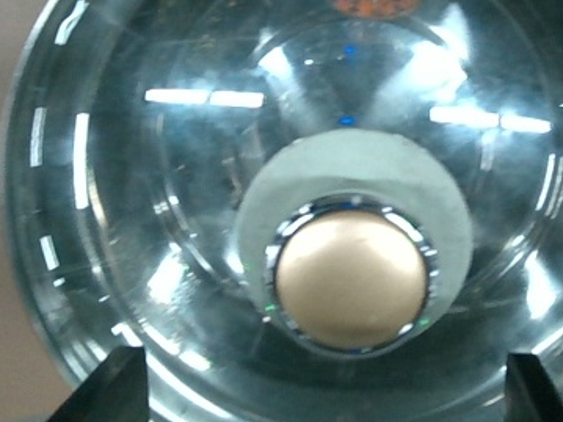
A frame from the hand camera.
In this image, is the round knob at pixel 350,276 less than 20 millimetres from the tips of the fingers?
no

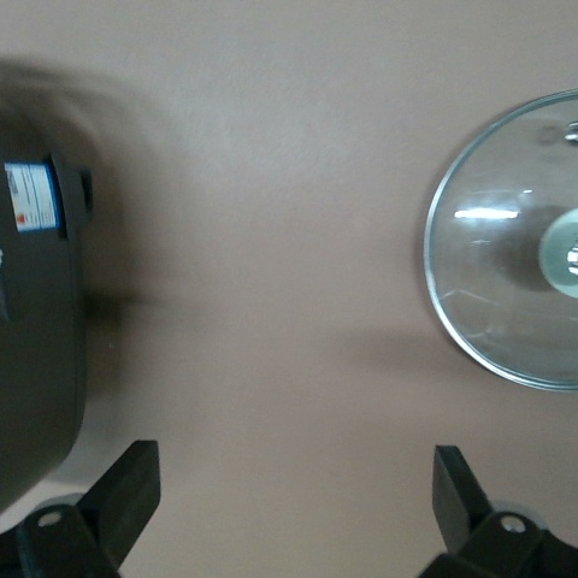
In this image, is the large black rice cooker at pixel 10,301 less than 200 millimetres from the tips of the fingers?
no

